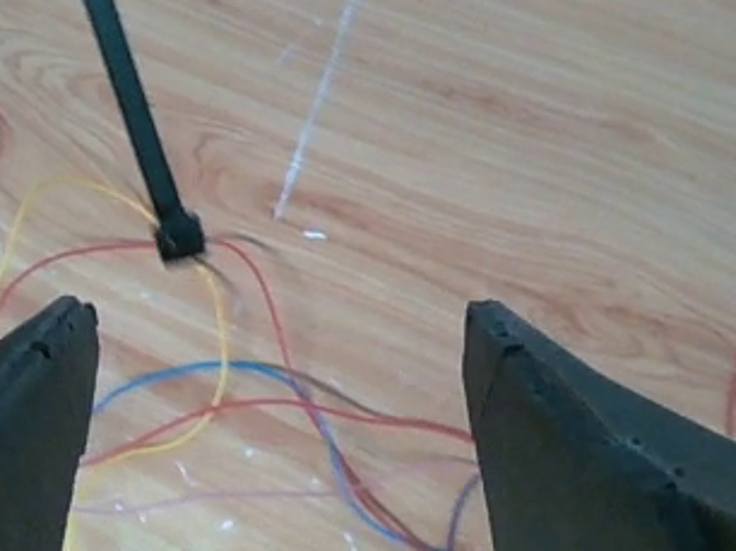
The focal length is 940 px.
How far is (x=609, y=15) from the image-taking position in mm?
439

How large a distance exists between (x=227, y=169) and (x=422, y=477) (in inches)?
6.40

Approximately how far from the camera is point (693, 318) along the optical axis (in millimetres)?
397

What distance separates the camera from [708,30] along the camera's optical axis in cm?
43.4

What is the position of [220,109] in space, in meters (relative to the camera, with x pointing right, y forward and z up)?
(-0.071, 0.440, 0.080)

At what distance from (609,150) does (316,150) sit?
5.15 inches

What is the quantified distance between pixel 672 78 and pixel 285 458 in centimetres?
24.0

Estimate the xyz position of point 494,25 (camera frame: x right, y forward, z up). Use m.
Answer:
(0.060, 0.442, 0.119)

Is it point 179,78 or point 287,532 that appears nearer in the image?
point 287,532

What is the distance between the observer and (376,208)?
1.380ft

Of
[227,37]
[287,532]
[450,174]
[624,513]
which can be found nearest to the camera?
[624,513]

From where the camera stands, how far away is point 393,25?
44.6 cm

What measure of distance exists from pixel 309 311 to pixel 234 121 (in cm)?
10.0

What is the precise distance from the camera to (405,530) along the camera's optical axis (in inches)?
15.03

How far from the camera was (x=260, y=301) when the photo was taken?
41.2 cm

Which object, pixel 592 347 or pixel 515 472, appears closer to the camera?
pixel 515 472

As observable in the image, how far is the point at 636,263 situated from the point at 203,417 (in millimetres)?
194

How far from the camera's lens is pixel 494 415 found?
131mm

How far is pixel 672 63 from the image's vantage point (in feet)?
1.412

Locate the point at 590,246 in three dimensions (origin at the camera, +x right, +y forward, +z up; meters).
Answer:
(0.094, 0.409, 0.013)

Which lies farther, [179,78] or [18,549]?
[179,78]

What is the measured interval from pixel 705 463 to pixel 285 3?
0.404 m

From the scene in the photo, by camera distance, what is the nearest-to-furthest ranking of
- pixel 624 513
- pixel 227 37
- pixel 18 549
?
pixel 624 513, pixel 18 549, pixel 227 37
